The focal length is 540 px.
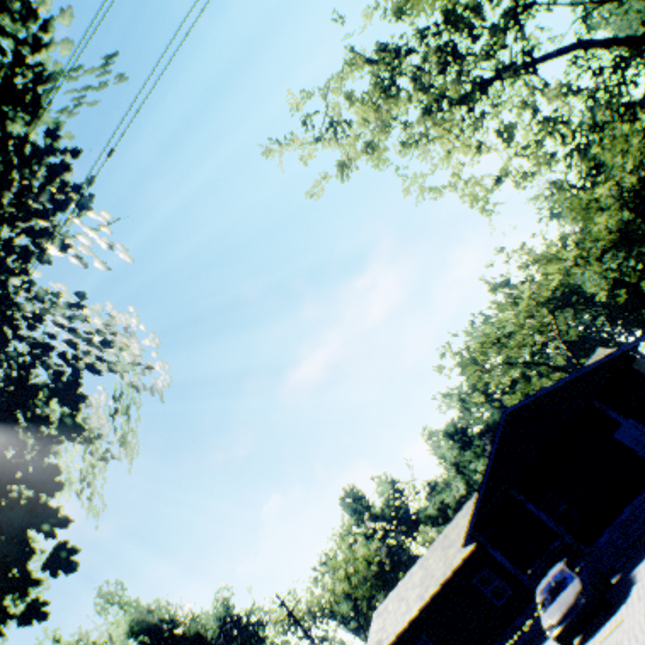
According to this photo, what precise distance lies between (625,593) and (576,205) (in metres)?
39.3

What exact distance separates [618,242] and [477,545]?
34.4m

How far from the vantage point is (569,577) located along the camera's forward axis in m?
17.5

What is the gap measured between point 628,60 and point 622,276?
36960mm

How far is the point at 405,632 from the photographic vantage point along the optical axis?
2896cm

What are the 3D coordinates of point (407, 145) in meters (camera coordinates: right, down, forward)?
(4.04, -8.74, 27.98)

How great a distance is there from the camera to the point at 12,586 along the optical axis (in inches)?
366

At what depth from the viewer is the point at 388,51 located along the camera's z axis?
20.0 metres

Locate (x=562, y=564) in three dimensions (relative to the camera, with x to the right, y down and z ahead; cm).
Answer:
(775, 799, 1839)

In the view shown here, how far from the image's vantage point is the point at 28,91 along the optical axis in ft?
30.1

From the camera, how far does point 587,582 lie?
55.2ft

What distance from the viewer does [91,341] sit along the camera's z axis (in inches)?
341

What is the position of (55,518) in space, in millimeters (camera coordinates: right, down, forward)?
(-5103, 3726, 9766)

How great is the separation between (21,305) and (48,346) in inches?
34.5

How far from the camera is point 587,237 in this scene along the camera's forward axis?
56409mm

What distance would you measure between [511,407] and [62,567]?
1925 centimetres

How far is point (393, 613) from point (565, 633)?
672 inches

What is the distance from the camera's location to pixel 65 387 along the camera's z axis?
34.2 ft
